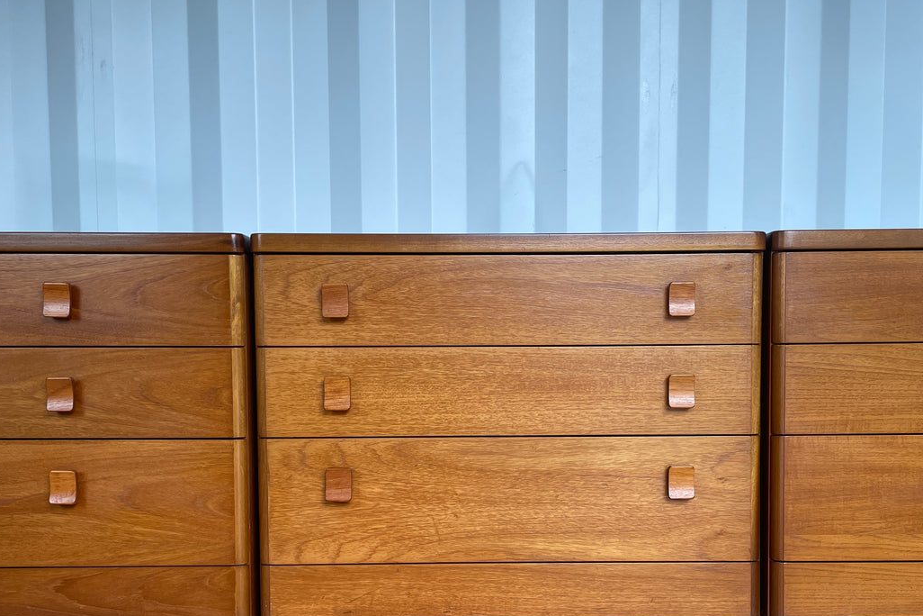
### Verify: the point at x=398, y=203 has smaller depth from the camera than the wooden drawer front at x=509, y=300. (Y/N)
N

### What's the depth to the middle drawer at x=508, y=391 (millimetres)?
1247 millimetres

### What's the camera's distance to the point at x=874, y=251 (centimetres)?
122.8 centimetres

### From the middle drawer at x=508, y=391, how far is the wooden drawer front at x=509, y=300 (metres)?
0.135 metres

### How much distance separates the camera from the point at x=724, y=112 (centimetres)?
158.0 centimetres

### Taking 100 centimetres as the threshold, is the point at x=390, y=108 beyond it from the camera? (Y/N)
Y

